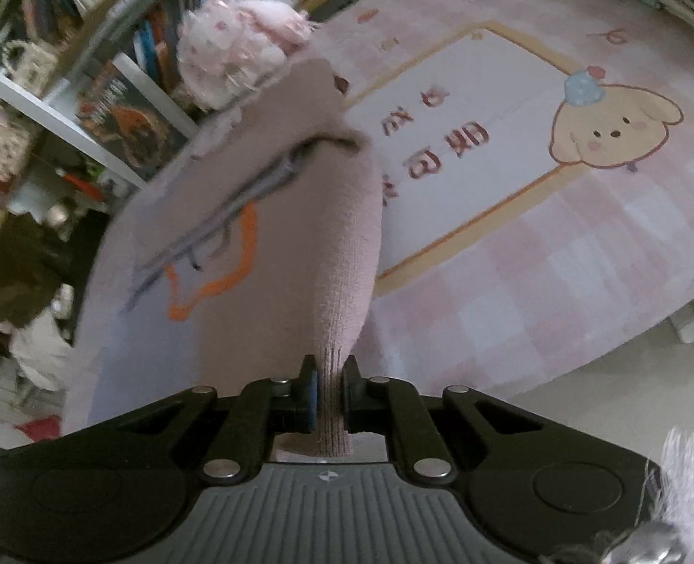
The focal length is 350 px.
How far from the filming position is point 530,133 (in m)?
0.19

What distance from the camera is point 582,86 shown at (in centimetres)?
17.4

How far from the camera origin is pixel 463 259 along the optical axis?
18.4cm

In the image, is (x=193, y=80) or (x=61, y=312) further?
(x=61, y=312)

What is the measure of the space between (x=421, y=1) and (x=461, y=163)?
306 millimetres

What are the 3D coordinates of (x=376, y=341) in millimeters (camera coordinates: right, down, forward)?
(16, 32, 194)

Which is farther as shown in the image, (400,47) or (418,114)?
(400,47)

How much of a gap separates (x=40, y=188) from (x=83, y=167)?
0.20 metres

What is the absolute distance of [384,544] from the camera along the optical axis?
3.9cm

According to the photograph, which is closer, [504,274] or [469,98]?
[504,274]

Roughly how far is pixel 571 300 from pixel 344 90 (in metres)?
0.29

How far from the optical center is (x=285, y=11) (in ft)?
1.42

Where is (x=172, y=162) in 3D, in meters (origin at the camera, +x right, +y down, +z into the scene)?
(-0.325, -0.223, 0.586)

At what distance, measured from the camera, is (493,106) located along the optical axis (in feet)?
0.69

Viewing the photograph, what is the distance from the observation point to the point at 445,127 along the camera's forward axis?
0.754 ft

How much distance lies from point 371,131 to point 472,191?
116mm

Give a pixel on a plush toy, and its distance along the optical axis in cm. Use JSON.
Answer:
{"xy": [237, 60], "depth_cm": 45.1}

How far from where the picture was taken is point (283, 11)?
429 millimetres
